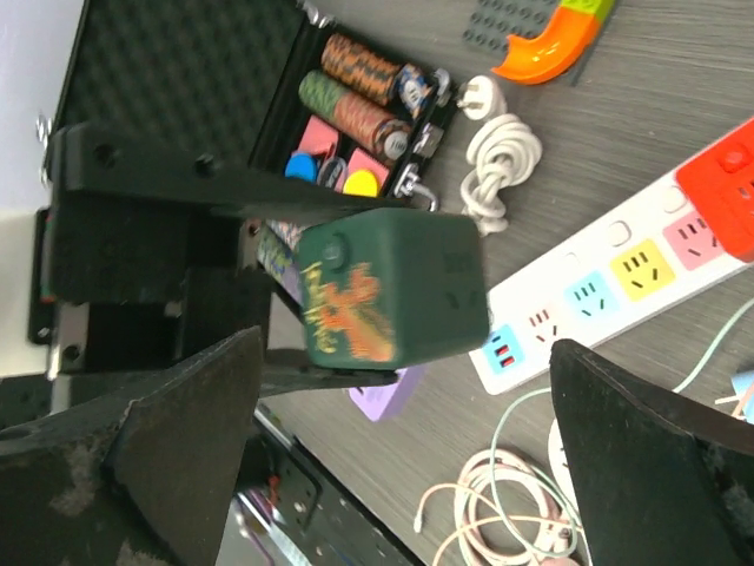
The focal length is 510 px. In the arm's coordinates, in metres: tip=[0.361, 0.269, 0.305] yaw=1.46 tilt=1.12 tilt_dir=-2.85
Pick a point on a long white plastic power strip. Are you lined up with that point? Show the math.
Long white plastic power strip: at (569, 297)
Spot straight below the gripper: (654, 336)
Gap right in the image ~ -0.053 m
Gap up in the image ~ 0.029 m
Image right, in the arm's axes = (cos(yaw), sin(yaw)) = (cos(1.46), sin(1.46)) = (0.111, 0.994)
Image up, in the arm's axes = (-sin(yaw), cos(yaw)) = (-0.994, 0.111)
Move = gap right * image right + gap up * image up = -0.053 * (0.111, 0.994) + 0.029 * (-0.994, 0.111) = (-0.035, -0.049) m
Target = tip + move = (0.361, 0.269) + (-0.035, -0.049) = (0.326, 0.220) m
Distance to move = sqrt((-0.035)**2 + (-0.049)**2) = 0.060 m
Lined up (within 0.02 m)? 0.060 >= 0.02, so no
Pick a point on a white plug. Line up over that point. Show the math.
White plug: at (483, 100)
Spot straight below the gripper: (654, 336)
Gap right in the image ~ -0.114 m
Gap up in the image ~ 0.195 m
Image right, in the arm's axes = (cos(yaw), sin(yaw)) = (cos(1.46), sin(1.46)) = (0.111, 0.994)
Image up, in the arm's axes = (-sin(yaw), cos(yaw)) = (-0.994, 0.111)
Move = gap right * image right + gap up * image up = -0.114 * (0.111, 0.994) + 0.195 * (-0.994, 0.111) = (-0.206, -0.092) m
Target = tip + move = (0.361, 0.269) + (-0.206, -0.092) = (0.155, 0.177) m
Distance to move = sqrt((-0.206)**2 + (-0.092)**2) = 0.226 m
Lined up already (within 0.02 m)? 0.226 >= 0.02, so no
